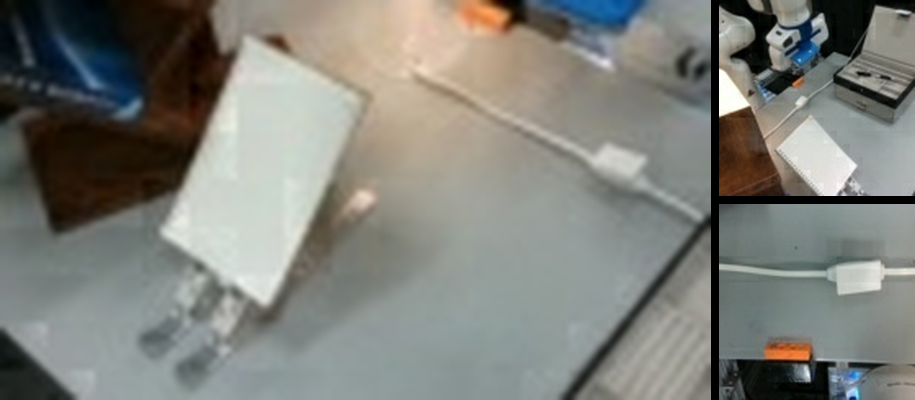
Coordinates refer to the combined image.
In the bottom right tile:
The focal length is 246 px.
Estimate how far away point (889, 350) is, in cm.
30.3
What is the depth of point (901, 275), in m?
0.262
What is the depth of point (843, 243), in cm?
25.3
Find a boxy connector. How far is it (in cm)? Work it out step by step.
Position in the image: (858, 278)
Edge pixels: (829, 280), (883, 274)
Apparent size = √((883 - 829)² + (280 - 274)²) = 54 px
True size ≈ 5.5 cm
Distance from the camera = focal length · true size / apparent size = 246 · 5.5 / 54 = 25.1 cm
